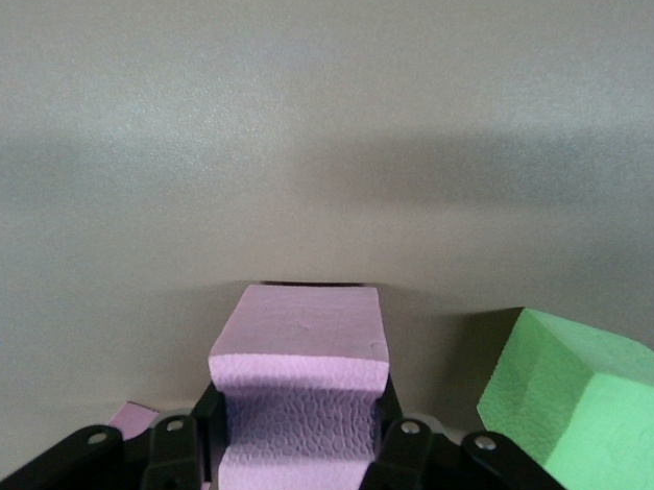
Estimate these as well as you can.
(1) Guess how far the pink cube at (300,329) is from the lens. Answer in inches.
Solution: approximately 5.8 inches
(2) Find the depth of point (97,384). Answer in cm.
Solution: approximately 21.8 centimeters
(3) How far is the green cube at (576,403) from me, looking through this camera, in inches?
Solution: approximately 5.6 inches
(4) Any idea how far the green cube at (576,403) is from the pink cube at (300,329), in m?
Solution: approximately 0.102 meters
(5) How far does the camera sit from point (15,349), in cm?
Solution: approximately 21.5 centimeters
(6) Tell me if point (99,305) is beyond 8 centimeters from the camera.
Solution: yes
